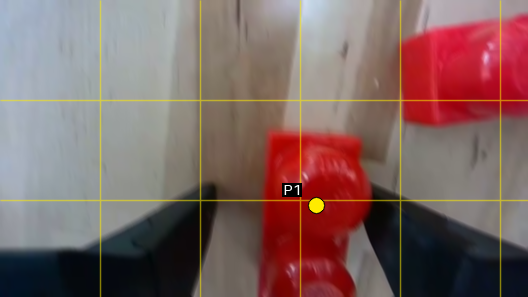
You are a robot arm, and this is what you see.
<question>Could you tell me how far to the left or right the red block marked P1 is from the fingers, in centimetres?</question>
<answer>Right: 0.4 cm</answer>
